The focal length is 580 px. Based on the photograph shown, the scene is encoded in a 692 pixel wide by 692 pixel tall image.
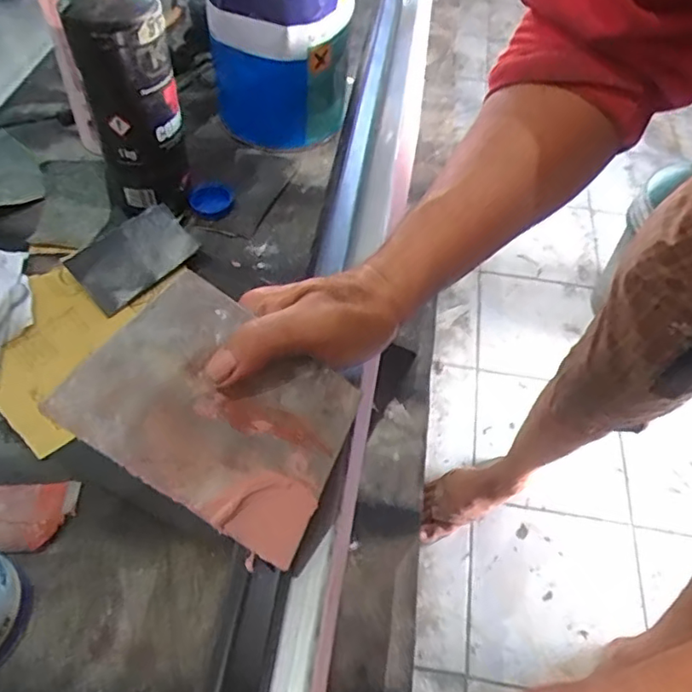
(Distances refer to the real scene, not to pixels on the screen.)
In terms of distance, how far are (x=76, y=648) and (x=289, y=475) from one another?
230 millimetres

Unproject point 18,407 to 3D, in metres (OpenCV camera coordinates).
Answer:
(-0.281, 0.053, 0.499)

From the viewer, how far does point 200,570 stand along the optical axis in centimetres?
42.3

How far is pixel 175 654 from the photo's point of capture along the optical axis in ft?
1.294

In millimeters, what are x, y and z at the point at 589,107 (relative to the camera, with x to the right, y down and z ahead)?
(142, -139, 340)

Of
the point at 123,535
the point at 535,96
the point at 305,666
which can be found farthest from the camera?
the point at 123,535

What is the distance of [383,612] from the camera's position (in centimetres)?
41.5

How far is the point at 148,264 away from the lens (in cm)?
57.4

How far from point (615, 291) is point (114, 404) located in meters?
0.550

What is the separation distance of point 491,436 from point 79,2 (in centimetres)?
99.7

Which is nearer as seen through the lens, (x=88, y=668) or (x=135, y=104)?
(x=88, y=668)

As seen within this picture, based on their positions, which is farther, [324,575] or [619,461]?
[619,461]

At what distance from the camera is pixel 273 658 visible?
289 millimetres

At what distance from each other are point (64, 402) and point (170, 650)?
0.212m

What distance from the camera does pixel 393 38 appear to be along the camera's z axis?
63.6cm

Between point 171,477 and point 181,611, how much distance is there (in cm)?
17.2

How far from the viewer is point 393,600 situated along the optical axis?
0.416 m

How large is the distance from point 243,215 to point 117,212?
0.147 meters

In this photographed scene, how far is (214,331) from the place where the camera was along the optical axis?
29.6 centimetres

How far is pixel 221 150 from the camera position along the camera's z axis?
0.750m

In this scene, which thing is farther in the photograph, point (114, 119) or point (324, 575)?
point (114, 119)

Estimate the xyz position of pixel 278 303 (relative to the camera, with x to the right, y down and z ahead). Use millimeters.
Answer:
(-34, -21, 295)

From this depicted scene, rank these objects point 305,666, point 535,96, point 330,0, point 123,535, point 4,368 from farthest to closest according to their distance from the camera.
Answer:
point 330,0, point 4,368, point 123,535, point 535,96, point 305,666
